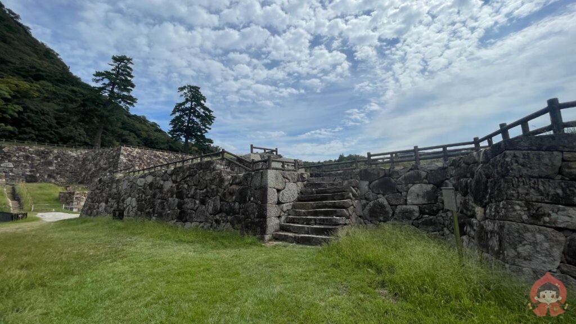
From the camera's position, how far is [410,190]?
746 centimetres

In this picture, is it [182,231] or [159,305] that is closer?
[159,305]

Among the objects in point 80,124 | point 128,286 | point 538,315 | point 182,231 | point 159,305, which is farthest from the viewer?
point 80,124

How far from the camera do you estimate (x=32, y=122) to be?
31438 millimetres

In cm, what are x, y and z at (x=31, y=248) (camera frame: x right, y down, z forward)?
(-692, 233, 660)

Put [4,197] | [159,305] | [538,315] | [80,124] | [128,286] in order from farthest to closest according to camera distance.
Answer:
[80,124] > [4,197] > [128,286] > [159,305] > [538,315]

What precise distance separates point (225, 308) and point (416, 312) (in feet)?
7.84

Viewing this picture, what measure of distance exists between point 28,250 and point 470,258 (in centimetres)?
995

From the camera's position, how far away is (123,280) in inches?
173

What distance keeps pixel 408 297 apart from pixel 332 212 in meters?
4.28

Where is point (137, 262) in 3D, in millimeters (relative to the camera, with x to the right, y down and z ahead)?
(-3403, 2271, 5523)

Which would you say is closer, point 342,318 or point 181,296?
point 342,318

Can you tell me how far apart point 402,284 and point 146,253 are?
606 cm

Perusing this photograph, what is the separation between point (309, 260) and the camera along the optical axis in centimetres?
512

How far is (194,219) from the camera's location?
977cm

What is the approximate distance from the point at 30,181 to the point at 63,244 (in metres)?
28.7

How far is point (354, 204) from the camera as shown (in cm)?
795

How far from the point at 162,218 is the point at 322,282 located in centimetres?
954

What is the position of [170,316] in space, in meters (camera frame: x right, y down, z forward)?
(-1.49, 1.96, 3.09)

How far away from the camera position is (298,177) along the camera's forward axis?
357 inches

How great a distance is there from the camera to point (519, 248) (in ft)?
11.2

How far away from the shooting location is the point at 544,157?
357 centimetres

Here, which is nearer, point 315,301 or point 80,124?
point 315,301
